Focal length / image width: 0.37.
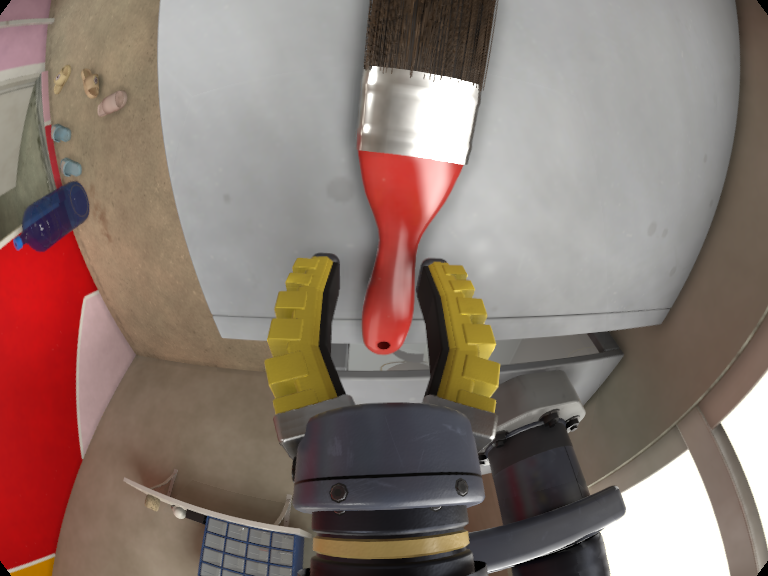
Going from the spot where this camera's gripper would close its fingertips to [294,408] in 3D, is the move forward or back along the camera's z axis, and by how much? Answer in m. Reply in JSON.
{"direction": "back", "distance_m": 0.054}

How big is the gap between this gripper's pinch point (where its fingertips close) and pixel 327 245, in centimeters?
5.0

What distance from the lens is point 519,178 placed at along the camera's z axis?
13.2cm

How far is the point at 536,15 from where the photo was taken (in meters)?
0.078

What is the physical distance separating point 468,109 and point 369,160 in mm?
48

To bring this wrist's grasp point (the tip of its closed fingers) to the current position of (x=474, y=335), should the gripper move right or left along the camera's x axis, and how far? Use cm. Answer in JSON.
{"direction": "right", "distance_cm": 3.3}

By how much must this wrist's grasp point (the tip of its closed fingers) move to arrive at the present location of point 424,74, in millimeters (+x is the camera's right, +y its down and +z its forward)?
(18, -88, -33)

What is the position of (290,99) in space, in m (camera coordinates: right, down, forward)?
(-0.043, -0.087, 0.106)

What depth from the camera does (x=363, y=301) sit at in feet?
0.578

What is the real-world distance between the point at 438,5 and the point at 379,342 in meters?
0.190

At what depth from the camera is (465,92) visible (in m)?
0.094

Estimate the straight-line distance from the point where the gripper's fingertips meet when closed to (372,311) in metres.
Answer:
0.042

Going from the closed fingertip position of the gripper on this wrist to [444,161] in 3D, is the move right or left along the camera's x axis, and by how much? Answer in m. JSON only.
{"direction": "right", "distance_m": 0.028}

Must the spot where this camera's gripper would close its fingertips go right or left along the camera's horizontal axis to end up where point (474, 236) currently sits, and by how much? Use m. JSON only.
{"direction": "right", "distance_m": 0.052}

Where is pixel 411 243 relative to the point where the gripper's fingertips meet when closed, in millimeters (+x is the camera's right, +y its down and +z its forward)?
(15, -25, 16)

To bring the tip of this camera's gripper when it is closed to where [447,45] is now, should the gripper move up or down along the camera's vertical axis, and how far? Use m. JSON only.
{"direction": "up", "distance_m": 0.101}

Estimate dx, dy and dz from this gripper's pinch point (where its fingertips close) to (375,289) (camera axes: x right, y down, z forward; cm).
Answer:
(-0.3, -0.2, 3.2)

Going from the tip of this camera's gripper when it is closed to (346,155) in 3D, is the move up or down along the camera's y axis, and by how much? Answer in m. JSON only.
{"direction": "up", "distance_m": 0.066}

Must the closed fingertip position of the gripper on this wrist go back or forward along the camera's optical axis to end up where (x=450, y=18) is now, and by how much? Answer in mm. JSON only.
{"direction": "back", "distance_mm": 46}

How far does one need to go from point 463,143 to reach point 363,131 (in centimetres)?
4.3
